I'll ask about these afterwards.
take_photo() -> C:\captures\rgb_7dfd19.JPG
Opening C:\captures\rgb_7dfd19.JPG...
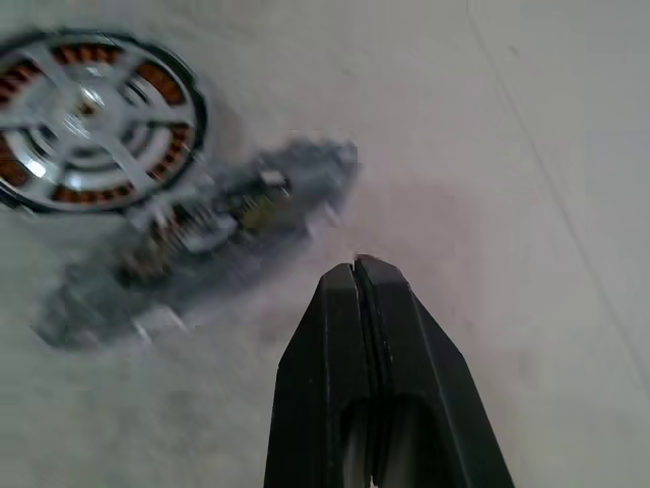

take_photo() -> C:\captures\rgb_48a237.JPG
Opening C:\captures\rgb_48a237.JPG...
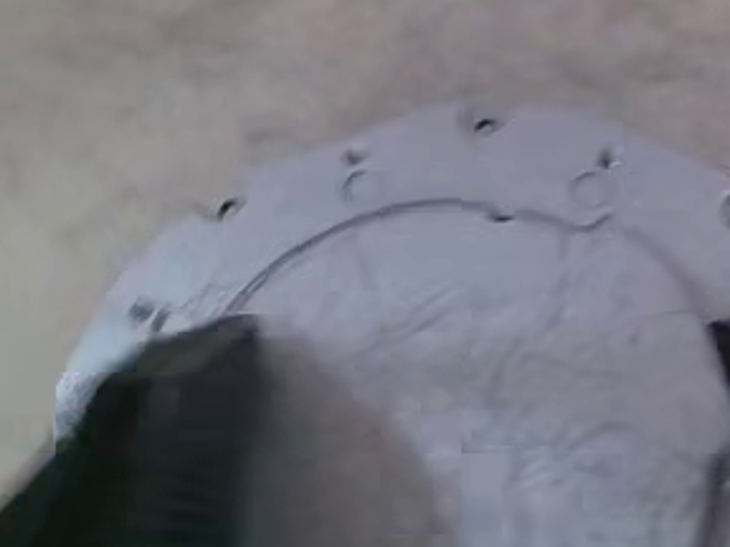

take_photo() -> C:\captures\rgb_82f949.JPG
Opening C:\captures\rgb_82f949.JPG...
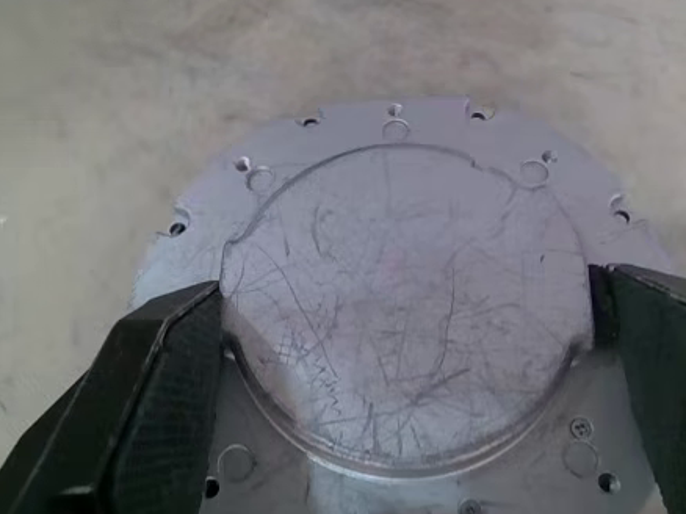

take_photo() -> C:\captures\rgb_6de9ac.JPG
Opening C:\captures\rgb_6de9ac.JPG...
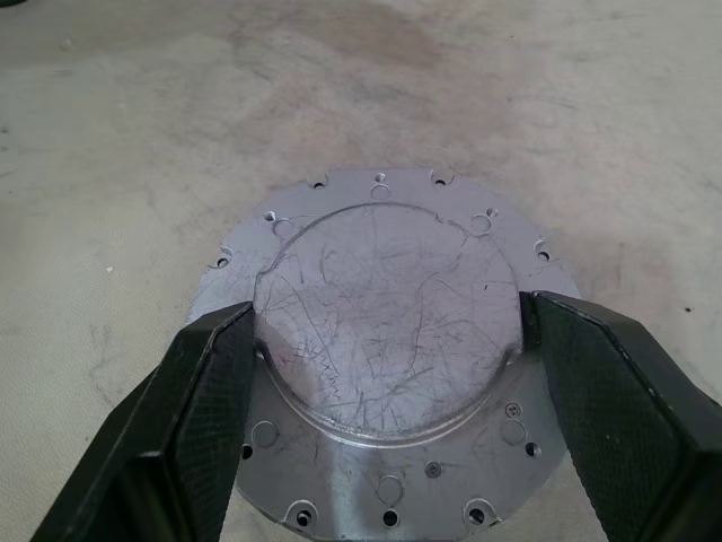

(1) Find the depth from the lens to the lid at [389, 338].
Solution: 0.097 meters.
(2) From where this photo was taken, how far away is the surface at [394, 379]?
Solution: About 0.093 meters from the camera.
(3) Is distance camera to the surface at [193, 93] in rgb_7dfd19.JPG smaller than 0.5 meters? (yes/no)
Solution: yes
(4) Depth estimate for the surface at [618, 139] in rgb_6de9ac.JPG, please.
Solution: It's 0.171 meters away.
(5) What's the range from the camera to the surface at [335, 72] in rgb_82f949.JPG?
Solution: About 0.182 meters from the camera.
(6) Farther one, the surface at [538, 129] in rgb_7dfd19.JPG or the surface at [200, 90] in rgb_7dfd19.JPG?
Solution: I'd go with the surface at [538, 129] in rgb_7dfd19.JPG.
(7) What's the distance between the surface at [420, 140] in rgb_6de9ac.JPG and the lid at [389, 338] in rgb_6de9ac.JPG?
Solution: Estimated: 0.105 meters.
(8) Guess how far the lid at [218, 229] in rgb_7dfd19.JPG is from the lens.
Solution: 0.160 meters, roughly.
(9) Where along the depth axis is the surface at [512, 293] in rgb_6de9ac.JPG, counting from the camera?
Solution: 0.102 meters or so.
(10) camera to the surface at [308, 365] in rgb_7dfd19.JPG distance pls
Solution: 0.064 meters from the camera.
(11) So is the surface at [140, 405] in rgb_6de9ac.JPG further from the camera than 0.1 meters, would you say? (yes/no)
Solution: no
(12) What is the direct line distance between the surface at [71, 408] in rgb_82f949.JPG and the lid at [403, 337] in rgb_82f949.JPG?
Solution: The distance is about 0.049 meters.
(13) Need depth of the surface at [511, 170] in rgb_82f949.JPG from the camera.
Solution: I'd say 0.111 meters.
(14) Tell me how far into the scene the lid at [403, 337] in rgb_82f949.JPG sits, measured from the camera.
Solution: 0.096 meters, roughly.
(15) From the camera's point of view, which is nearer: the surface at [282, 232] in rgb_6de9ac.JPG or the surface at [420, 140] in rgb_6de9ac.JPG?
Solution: The surface at [282, 232] in rgb_6de9ac.JPG is nearer the lens.
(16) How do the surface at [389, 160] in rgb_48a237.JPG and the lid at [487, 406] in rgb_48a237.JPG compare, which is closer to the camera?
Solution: That's the lid at [487, 406] in rgb_48a237.JPG.
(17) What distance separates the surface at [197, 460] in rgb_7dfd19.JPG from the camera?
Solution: Close to 0.157 meters.
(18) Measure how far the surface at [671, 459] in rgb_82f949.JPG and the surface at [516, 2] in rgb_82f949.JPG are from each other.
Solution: Looks like 0.156 meters.
